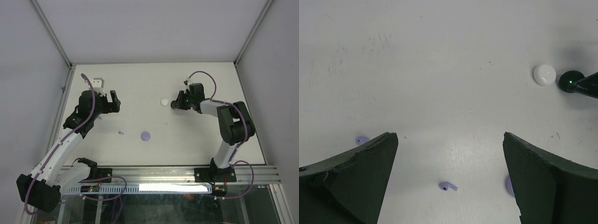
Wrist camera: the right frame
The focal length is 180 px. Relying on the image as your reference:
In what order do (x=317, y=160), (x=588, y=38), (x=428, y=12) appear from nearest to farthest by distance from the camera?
(x=317, y=160)
(x=428, y=12)
(x=588, y=38)

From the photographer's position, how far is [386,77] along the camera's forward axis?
346 millimetres

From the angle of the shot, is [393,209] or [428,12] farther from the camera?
[428,12]

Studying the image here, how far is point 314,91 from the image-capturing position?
1.039ft

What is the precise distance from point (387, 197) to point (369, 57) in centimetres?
25.8

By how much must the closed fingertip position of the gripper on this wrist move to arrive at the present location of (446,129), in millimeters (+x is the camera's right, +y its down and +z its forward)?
(-4, 12, 199)

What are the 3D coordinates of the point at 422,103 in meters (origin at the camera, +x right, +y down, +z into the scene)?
(-0.050, -0.019, 0.349)

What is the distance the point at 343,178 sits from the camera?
7.7 centimetres

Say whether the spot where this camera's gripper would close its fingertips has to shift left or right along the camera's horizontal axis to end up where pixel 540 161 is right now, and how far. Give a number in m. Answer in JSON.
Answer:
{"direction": "right", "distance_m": 0.044}

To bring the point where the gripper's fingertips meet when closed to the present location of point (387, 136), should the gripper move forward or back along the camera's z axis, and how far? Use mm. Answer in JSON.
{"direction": "back", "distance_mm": 18}

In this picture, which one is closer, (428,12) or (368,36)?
(368,36)

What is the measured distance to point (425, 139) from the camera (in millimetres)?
337

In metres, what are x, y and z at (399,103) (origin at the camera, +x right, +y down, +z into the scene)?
(-0.092, -0.019, 0.341)

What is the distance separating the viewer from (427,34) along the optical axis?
38.0 centimetres

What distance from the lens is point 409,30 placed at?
37.4 cm

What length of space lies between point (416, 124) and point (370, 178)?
0.24 metres

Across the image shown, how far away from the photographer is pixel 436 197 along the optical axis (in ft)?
1.05

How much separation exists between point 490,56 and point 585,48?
26.2cm

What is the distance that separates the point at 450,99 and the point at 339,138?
20.9 centimetres

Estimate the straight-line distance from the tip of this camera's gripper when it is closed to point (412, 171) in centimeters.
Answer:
20.2

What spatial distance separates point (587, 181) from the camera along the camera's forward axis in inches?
2.22

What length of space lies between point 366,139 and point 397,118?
64 mm

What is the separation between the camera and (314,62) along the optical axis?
0.33 m

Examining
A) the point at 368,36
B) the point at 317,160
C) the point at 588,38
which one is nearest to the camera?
the point at 317,160

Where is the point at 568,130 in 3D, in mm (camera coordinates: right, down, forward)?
(264, 36, 400)

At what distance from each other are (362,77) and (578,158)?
47.0cm
